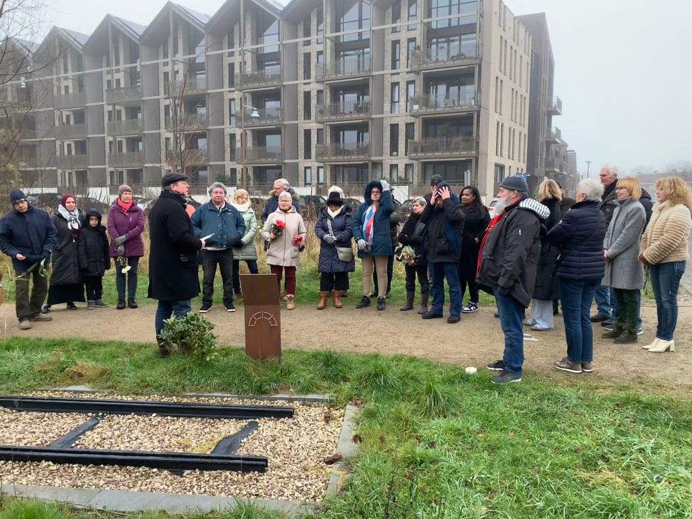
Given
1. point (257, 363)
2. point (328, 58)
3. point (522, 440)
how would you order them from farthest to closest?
point (328, 58), point (257, 363), point (522, 440)

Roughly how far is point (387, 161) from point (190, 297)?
3599 cm

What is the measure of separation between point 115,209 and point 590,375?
7.97 m

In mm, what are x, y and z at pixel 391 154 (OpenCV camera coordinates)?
(3500, -8064, 41312)

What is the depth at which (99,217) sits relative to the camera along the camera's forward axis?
31.2 ft

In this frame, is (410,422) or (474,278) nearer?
(410,422)

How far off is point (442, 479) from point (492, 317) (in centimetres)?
534

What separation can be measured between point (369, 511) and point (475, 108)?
37.2 meters

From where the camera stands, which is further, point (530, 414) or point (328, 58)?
point (328, 58)

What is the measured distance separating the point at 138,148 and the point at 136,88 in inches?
224

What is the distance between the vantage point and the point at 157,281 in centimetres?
640

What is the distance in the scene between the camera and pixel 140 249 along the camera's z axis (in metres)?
9.47

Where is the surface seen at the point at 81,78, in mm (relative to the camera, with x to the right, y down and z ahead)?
(-26874, -18431, 54688)

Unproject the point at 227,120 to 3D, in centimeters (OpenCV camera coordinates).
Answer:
(-1046, -1225, 4750)

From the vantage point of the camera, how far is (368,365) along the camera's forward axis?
5.91 meters

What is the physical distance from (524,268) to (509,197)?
782mm

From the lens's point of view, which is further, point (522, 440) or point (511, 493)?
point (522, 440)

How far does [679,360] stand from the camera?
6.25m

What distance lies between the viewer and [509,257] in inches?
213

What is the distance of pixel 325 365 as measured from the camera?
19.7 ft

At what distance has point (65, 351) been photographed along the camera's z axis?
698 centimetres

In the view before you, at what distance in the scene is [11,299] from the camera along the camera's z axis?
10.8 m

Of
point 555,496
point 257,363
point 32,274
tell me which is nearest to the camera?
point 555,496
